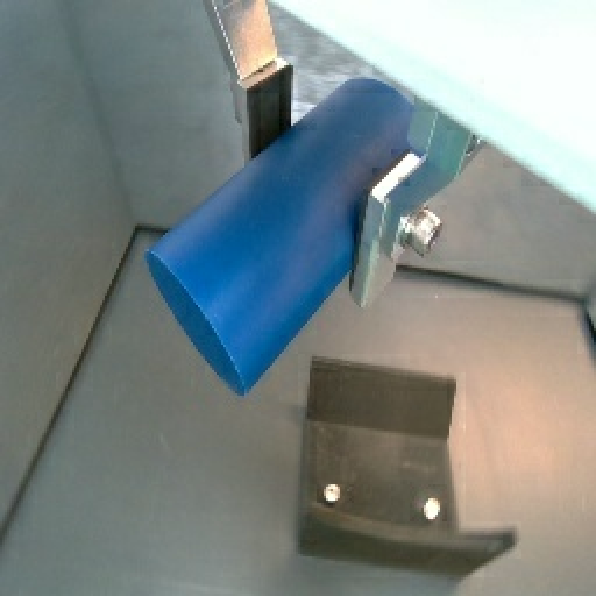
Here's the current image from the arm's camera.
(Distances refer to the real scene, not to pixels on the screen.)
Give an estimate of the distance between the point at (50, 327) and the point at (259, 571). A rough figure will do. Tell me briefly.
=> About 228 millimeters, straight-line.
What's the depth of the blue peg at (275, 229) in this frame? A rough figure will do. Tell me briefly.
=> I'd say 122 millimeters.
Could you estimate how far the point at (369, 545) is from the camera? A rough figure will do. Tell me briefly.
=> I'd estimate 234 millimeters.
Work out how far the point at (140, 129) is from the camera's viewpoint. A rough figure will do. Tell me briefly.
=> Close to 394 millimeters.
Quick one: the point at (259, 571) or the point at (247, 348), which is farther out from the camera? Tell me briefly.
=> The more distant is the point at (259, 571).
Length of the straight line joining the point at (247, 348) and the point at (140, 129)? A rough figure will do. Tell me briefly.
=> roughly 352 millimeters
